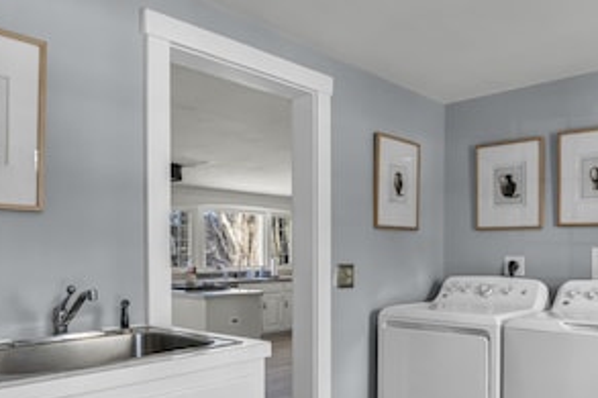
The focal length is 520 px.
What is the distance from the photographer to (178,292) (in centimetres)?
642

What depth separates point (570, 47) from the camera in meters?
2.57

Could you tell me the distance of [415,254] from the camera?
10.5 ft

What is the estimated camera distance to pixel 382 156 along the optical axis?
3.00 meters

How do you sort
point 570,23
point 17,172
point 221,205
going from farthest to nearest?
point 221,205 > point 570,23 > point 17,172

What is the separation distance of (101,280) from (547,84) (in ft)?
8.58

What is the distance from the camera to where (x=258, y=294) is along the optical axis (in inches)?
271

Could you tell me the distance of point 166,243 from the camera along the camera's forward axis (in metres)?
2.02

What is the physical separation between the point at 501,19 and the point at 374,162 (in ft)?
3.20

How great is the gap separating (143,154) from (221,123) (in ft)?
8.22

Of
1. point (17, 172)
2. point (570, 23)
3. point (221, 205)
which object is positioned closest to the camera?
point (17, 172)

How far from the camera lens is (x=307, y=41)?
2.65m

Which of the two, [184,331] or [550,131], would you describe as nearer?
[184,331]

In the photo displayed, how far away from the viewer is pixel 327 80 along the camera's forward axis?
8.98ft

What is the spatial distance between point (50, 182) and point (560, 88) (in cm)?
265

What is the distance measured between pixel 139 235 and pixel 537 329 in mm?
1701

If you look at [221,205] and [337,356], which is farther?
[221,205]

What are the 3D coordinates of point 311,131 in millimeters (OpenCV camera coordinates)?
(76, -319, 2695)

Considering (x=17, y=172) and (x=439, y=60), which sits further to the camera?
(x=439, y=60)

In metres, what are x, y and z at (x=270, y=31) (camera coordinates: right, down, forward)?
(-0.11, -0.74, 2.52)

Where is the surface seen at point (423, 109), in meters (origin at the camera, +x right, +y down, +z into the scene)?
(0.81, -0.55, 3.37)

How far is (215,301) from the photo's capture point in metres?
6.33

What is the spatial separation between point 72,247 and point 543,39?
224cm
